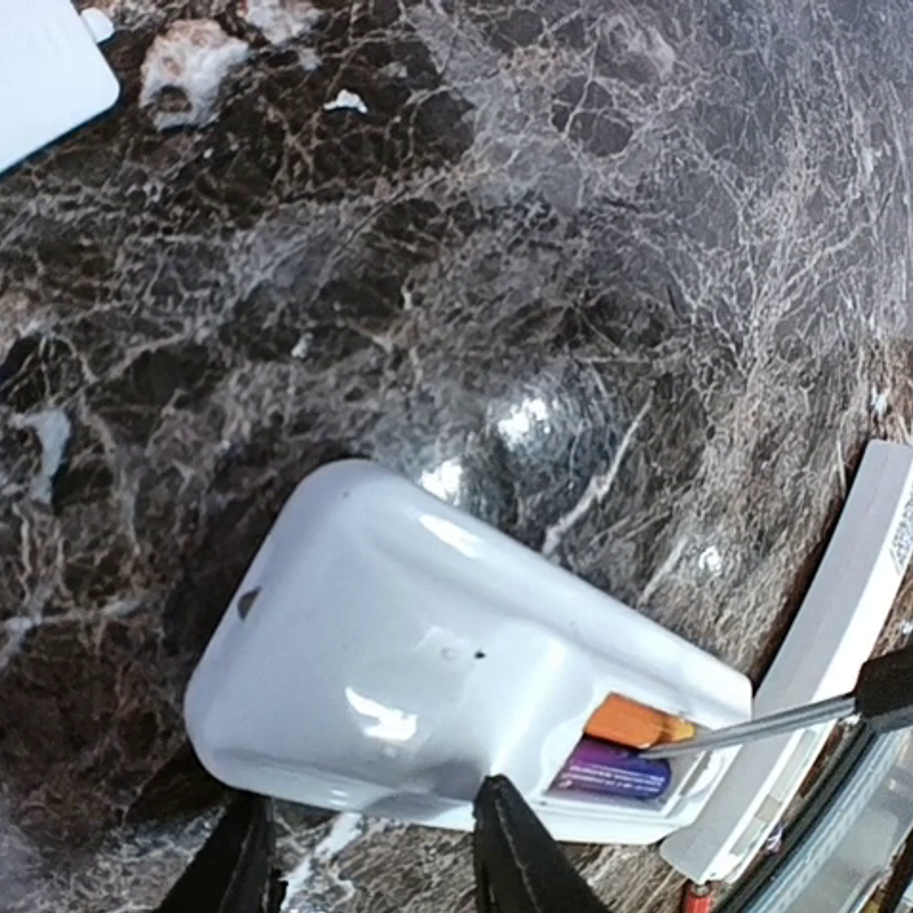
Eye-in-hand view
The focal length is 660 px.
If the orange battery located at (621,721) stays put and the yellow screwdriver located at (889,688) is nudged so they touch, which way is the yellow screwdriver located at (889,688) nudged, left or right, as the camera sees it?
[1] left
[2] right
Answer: 1
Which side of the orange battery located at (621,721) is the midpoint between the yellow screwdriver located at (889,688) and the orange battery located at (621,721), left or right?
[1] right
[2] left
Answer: 1
